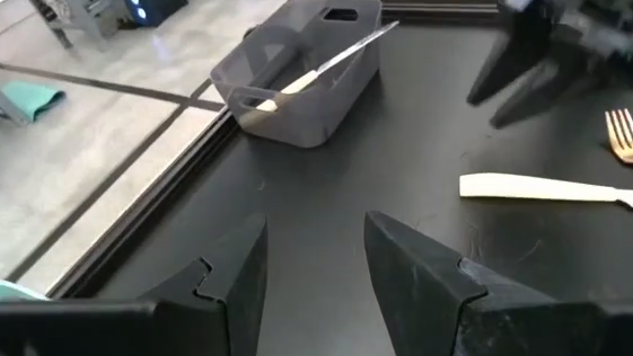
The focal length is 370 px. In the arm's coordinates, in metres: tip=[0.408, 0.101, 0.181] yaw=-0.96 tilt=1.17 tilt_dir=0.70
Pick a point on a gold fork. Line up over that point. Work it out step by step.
Gold fork: at (624, 136)
Spot straight below the gripper: below the picture
Offset right in the picture: about 0.250 m
Offset up in the picture: about 0.174 m
Picture right, in the arm's axes = (cos(yaw), sin(yaw)) = (cos(-0.96), sin(-0.96)) = (0.574, -0.819)
Picture up, in the arm's axes = (-sin(yaw), cos(yaw)) = (0.819, 0.574)
Move = offset right * picture right + offset up * picture up = 0.250 * (0.574, -0.819) + 0.174 * (0.819, 0.574) = (0.286, -0.105) m
New position = tip + move = (0.408, 0.101) + (0.286, -0.105) = (0.694, -0.004) m
Length of the move = sqrt(0.286^2 + (-0.105)^2) = 0.305 m
Lined up to begin with (within 0.02 m)? 0.305 >= 0.02, so no
